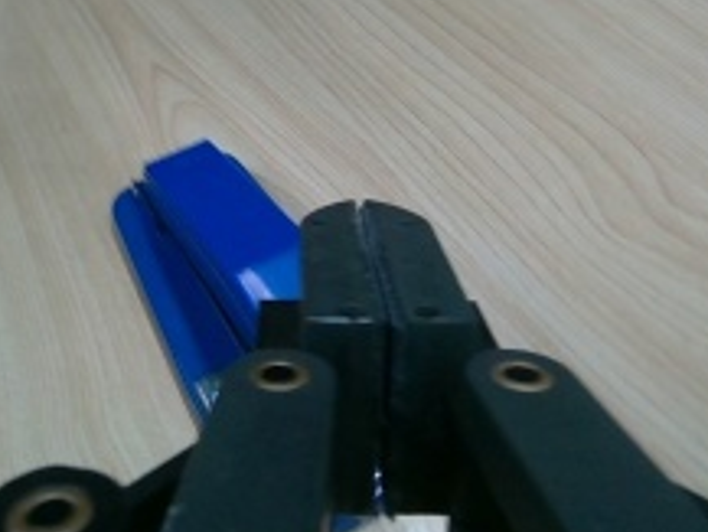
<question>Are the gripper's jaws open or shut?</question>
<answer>Shut, or nearly so</answer>
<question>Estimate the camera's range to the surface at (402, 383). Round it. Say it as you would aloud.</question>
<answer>Eight centimetres.</answer>
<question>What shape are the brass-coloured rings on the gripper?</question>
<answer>They are round rings with a hole in the middle.</answer>
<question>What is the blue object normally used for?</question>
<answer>It looks like a stapler, which is used for fastening sheets of paper together.</answer>
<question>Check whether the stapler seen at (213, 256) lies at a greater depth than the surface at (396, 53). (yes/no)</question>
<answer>No.</answer>
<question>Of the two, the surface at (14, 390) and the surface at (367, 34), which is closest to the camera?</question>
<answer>The surface at (14, 390).</answer>
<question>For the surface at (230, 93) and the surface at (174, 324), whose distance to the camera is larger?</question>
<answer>The surface at (230, 93).</answer>
